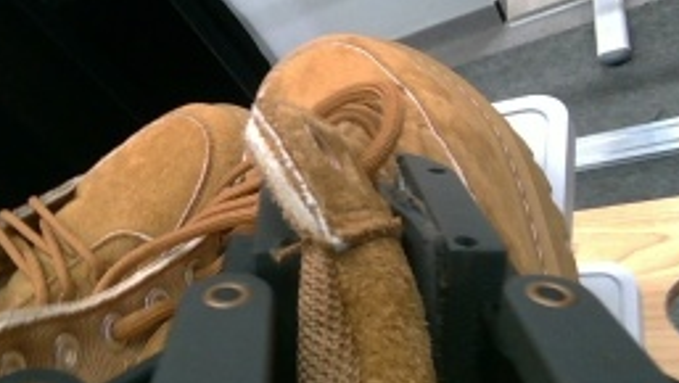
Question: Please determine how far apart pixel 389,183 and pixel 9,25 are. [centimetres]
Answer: Around 137.3cm

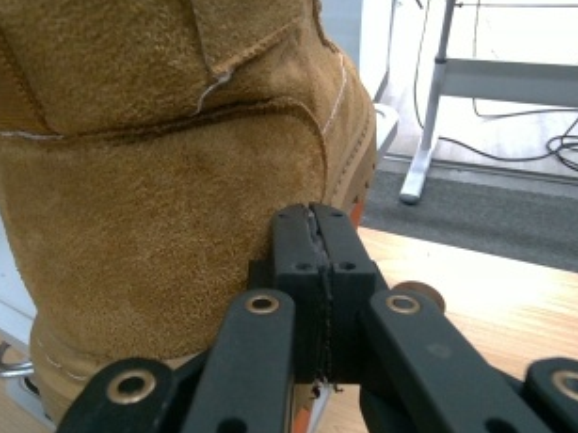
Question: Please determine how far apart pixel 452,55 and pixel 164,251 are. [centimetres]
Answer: Around 162.2cm

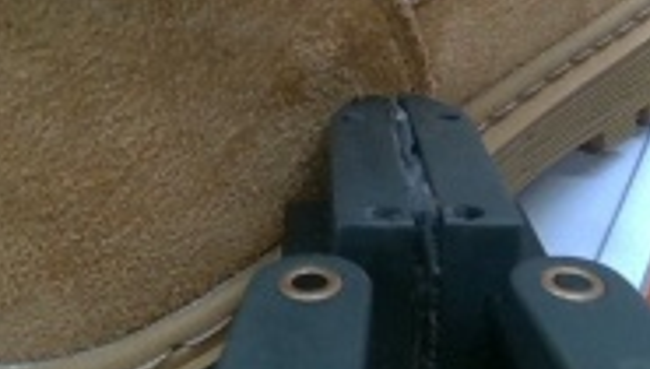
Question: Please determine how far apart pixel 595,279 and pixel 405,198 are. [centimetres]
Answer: Around 2.1cm

